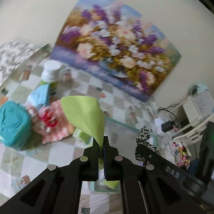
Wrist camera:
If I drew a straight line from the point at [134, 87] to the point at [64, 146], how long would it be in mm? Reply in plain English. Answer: 462 millimetres
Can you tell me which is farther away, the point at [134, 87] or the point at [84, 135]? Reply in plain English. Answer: The point at [134, 87] is the more distant one.
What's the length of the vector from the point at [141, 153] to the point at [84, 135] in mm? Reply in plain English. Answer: Just about 153 millimetres.
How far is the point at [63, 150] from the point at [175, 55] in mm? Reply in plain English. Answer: About 684 millimetres, straight-line.
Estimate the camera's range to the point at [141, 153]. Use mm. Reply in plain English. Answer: Looks like 157 millimetres.
